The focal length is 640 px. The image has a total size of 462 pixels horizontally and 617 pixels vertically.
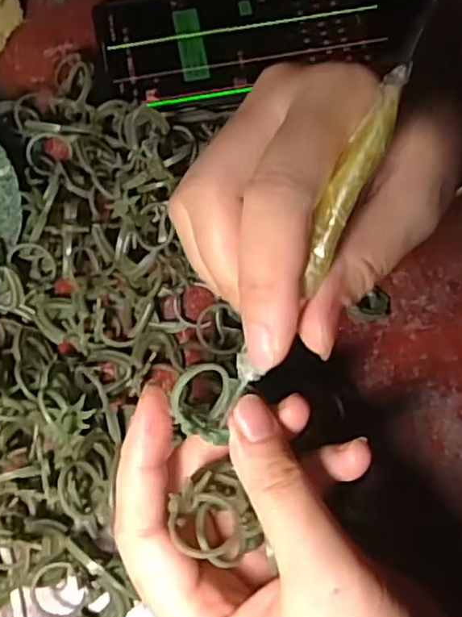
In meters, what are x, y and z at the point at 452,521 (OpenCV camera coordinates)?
(0.096, 0.092, 0.282)

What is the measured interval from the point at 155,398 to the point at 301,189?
0.296ft

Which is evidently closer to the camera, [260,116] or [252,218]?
[252,218]

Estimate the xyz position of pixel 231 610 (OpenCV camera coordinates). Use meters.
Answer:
(0.000, 0.095, 0.205)

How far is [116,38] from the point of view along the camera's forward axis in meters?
0.349

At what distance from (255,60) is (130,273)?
140mm

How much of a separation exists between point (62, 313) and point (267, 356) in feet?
0.500

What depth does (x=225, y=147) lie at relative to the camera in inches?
7.68

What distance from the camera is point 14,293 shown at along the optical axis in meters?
0.294

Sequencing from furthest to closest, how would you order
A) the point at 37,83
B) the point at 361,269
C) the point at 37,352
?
the point at 37,83
the point at 37,352
the point at 361,269

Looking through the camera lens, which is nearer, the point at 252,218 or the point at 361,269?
the point at 252,218

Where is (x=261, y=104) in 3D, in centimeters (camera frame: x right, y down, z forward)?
(1.0, -6.4, 19.8)

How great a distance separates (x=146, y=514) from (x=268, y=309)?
83 millimetres

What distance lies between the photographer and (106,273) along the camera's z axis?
30.3 cm

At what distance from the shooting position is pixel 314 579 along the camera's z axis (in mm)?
190

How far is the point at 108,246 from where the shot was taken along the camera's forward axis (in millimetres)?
302

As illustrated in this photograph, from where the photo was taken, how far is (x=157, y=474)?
0.215 metres

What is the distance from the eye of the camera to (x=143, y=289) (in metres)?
0.306

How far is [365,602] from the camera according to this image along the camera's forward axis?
0.186 meters

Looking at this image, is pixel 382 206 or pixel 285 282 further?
pixel 382 206

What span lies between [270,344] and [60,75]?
243 mm

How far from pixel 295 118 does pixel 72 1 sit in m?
0.250

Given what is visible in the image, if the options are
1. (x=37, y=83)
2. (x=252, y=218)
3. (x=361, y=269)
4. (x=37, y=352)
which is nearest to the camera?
(x=252, y=218)
